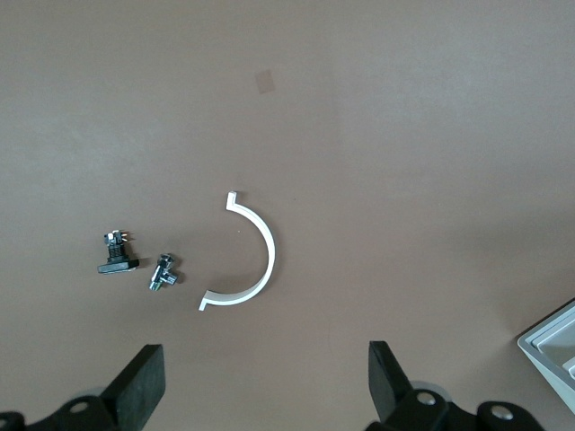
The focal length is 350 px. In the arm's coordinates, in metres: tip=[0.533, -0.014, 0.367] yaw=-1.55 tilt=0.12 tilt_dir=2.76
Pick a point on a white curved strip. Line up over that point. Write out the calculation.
White curved strip: at (214, 298)
Where the gripper would land: (294, 212)
Gap right in the picture ~ -0.127 m
Gap up in the picture ~ -0.132 m
Picture right, in the arm's axes = (cos(yaw), sin(yaw)) = (cos(-1.55), sin(-1.55)) = (0.021, -1.000)
Picture up, in the arm's axes = (-sin(yaw), cos(yaw)) = (1.000, 0.021)
Move = gap right * picture right + gap up * picture up = -0.127 * (0.021, -1.000) + (-0.132) * (1.000, 0.021) = (-0.135, 0.124) m
New position = tip + move = (0.533, -0.014) + (-0.135, 0.124) = (0.398, 0.110) m
Distance to move = sqrt((-0.135)**2 + 0.124**2) = 0.183 m
Lined up to begin with (within 0.02 m)? 0.183 >= 0.02, so no
